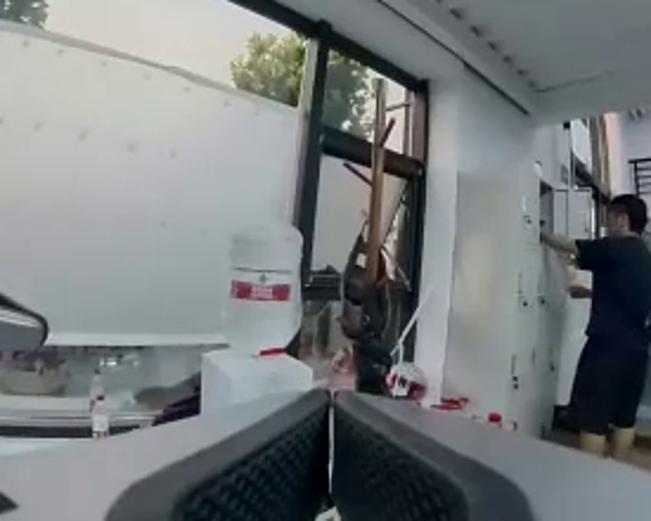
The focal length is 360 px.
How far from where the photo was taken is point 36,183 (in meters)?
1.179

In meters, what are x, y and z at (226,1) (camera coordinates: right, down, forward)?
(-0.530, -1.334, 1.552)

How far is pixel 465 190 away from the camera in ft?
6.657

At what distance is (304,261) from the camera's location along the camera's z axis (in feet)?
6.023

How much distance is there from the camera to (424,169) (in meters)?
2.269

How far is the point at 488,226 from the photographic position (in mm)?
1894

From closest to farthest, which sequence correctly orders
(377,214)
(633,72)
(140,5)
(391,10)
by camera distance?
(377,214) < (140,5) < (391,10) < (633,72)

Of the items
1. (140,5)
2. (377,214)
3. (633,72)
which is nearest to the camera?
(377,214)

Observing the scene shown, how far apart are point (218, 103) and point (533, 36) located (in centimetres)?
216.3

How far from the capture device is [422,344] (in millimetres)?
2167

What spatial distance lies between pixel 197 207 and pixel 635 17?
284.9 centimetres

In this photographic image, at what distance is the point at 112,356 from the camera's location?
1482 millimetres

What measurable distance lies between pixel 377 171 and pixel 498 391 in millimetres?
1518

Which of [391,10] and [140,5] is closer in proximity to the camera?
[140,5]

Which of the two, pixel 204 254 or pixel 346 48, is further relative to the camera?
pixel 346 48

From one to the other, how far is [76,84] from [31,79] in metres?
0.191

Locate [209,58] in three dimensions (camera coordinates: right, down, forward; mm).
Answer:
(-576, -978, 1544)

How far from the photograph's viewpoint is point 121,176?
1.370 m

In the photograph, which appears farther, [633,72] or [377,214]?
[633,72]

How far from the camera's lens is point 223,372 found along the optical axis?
1075 mm

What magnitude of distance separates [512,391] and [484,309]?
47.9cm

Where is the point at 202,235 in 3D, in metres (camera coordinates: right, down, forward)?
(-0.561, -0.108, 1.586)

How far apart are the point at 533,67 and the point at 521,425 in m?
2.599
